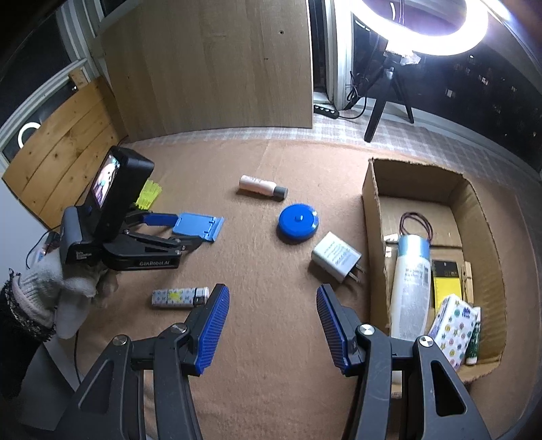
Question: Depth ordering question: the patterned lighter located at <180, 297> in front of the spot at <401, 263> relative to the camera? (Y/N)
Answer: N.

Question: Depth-wise, the spot at <405, 363> or the spot at <195, 101>: which comes first? Use a full sentence.
Answer: Comparing how far the spot at <405, 363> and the spot at <195, 101> are from the camera, the nearer is the spot at <405, 363>.

Question: Find the depth of the spot at <355, 319>. I need it in millimetres. A rough figure will do. Use a full sentence.
Answer: From where the picture was taken, the spot at <355, 319> is about 86mm away.

